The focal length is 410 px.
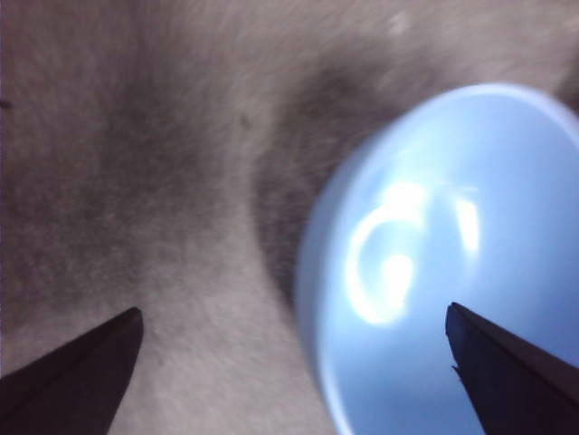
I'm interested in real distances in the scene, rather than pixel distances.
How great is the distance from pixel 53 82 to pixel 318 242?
0.09 m

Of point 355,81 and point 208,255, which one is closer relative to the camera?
point 208,255

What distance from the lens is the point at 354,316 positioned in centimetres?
16.7

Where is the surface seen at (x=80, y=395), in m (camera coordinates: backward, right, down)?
(-0.093, -0.049, 0.040)

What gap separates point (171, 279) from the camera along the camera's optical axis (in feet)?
0.47

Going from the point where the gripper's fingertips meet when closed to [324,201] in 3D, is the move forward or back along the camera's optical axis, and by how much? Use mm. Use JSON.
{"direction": "forward", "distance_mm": 21}

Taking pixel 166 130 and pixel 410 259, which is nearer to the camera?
pixel 166 130

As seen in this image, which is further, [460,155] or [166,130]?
[460,155]

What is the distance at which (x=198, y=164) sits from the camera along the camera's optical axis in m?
0.14

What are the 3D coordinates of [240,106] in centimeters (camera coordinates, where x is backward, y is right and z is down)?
(-14.9, -2.0, -4.0)

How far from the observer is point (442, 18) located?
0.18 m

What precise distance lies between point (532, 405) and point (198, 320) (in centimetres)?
10.4

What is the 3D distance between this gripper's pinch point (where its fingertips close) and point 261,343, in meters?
0.04

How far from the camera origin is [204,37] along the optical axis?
142 millimetres

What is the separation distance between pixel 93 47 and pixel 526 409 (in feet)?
0.49

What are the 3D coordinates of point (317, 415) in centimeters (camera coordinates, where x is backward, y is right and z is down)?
(-17.0, 0.9, 8.1)

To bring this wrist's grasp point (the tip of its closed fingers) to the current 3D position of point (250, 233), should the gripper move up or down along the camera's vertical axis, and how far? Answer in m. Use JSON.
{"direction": "up", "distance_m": 0.024}

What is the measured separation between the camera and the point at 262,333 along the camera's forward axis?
0.16 metres

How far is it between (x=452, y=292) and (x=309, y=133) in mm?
95

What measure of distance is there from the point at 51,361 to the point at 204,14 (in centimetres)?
11.6

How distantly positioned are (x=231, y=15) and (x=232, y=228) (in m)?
0.07

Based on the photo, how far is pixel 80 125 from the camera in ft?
0.42

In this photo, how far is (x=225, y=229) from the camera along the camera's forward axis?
149mm

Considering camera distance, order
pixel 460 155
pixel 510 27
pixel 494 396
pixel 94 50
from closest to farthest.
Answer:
pixel 494 396 → pixel 94 50 → pixel 460 155 → pixel 510 27

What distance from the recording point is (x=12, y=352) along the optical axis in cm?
12.4

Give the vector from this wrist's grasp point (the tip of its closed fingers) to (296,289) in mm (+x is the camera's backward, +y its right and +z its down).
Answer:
(-34, -1, -2)

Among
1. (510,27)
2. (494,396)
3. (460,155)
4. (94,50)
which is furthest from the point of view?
(510,27)
